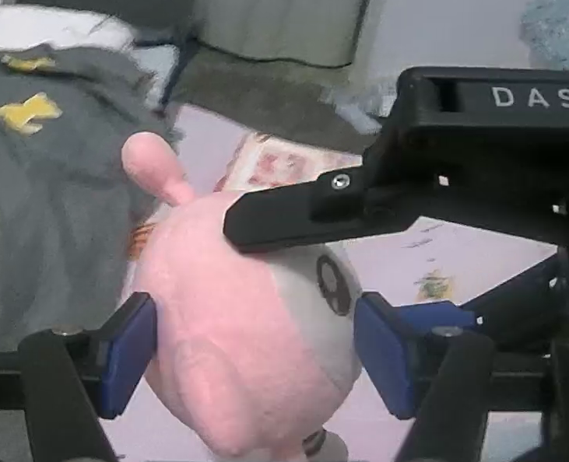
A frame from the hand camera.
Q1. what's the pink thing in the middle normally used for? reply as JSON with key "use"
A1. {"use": "playing with or cuddling"}

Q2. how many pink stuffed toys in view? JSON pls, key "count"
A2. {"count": 1}

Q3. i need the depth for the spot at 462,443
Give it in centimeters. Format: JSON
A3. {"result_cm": 6.9}

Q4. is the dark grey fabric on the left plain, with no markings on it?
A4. no, it has yellow shapes on it

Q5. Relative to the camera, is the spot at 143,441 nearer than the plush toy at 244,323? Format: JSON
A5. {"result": false}

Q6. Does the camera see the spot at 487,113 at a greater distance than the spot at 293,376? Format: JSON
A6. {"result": false}

